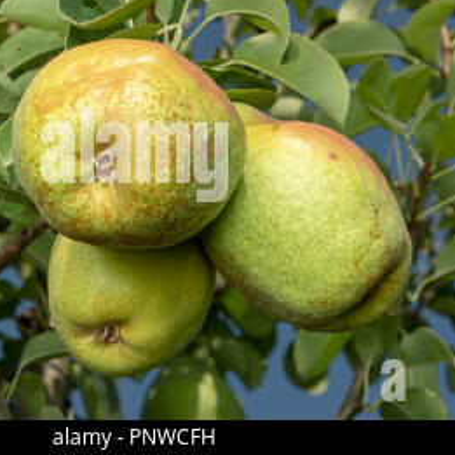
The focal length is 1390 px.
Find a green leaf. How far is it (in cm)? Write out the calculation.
Location: (298, 70)
Edge pixels: (246, 40), (347, 98)
Size in the image = √((347 - 246)² + (98 - 40)²) = 116 px
Physical size ≈ 4.4 cm
Depth = focal length × physical size / size in the image = 1390 × 4.4 / 116 = 52.7 cm
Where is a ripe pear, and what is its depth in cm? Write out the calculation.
Location: (103, 162)
Edge pixels: (14, 117), (239, 173)
Size in the image = √((239 - 14)² + (173 - 117)²) = 232 px
Physical size ≈ 7.2 cm
Depth = focal length × physical size / size in the image = 1390 × 7.2 / 232 = 43.1 cm
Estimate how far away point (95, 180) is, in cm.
43.4
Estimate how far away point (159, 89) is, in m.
0.43
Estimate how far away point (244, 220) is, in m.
0.47
